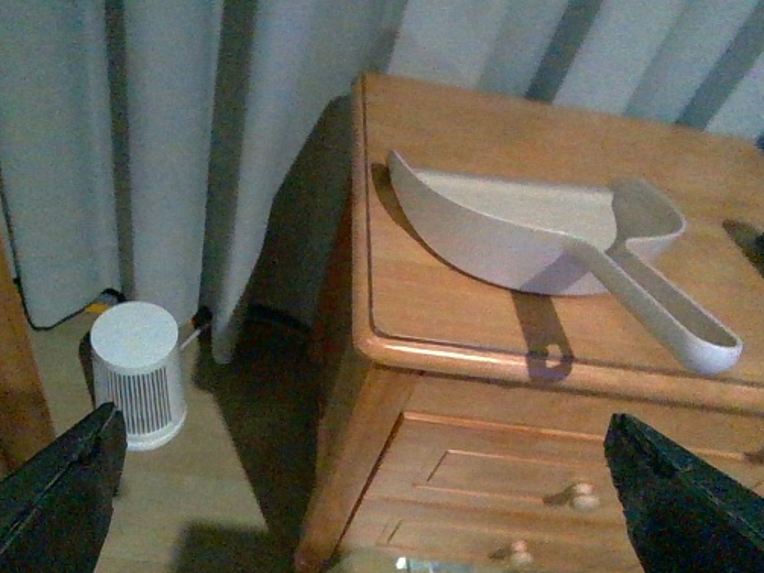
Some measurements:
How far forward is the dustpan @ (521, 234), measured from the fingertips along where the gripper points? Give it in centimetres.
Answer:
It's 29.9 centimetres.
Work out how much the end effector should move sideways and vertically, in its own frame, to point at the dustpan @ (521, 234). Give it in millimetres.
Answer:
Shift 134 millimetres to the right and 95 millimetres down.
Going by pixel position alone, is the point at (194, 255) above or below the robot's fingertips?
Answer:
In the frame, the point at (194, 255) is above the robot's fingertips.
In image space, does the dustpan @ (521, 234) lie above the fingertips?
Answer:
Yes.
